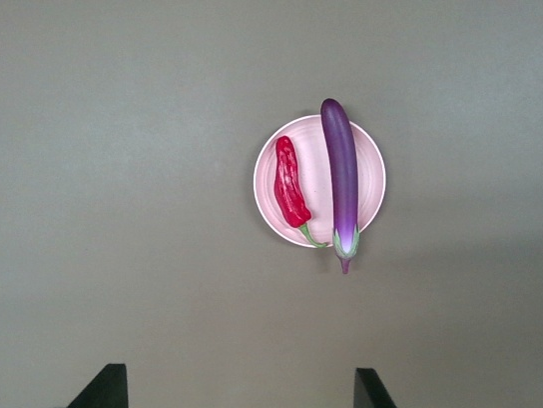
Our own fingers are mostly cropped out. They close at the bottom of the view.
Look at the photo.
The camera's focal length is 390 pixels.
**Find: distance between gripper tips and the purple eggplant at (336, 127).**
43.5 centimetres

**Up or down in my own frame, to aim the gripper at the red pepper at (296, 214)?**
up

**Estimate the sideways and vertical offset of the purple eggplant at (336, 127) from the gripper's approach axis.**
10.6 centimetres to the right; 18.8 centimetres up

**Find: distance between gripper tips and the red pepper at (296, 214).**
43.8 centimetres

